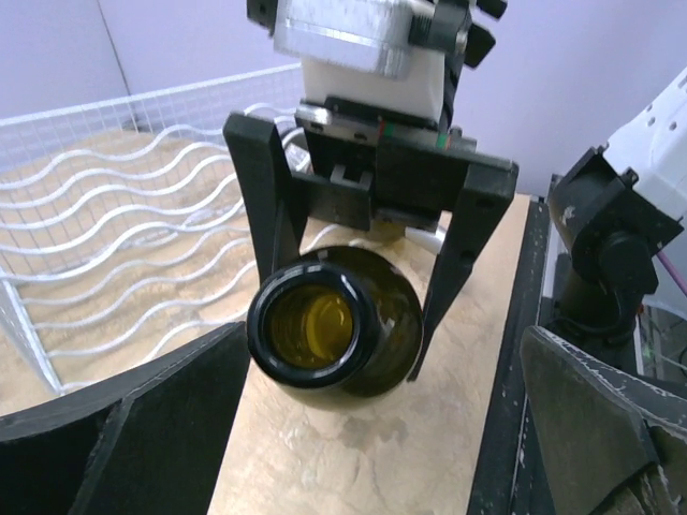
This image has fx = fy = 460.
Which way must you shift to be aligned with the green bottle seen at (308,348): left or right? left
